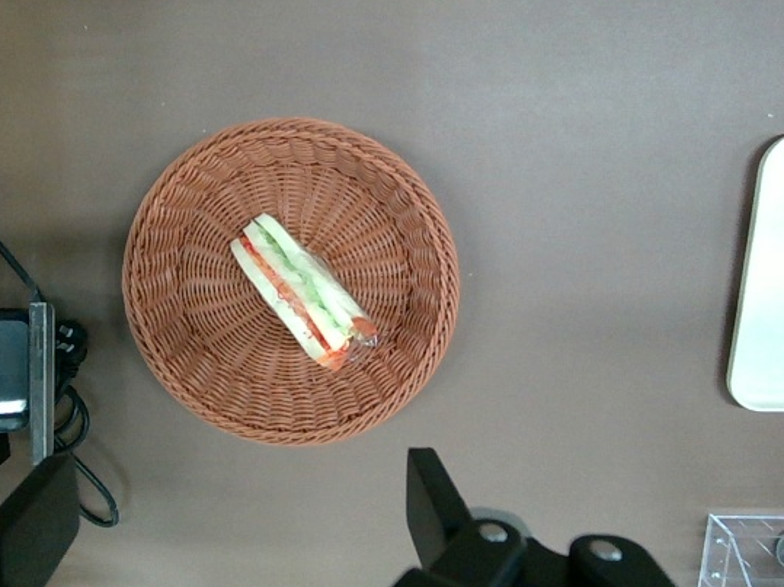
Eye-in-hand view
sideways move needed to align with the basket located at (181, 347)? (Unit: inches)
left 4.7
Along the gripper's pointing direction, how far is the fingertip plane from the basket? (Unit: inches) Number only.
14.1
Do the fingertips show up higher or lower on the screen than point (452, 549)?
higher
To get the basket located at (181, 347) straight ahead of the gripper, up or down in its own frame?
down
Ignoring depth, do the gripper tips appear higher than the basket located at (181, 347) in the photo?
no
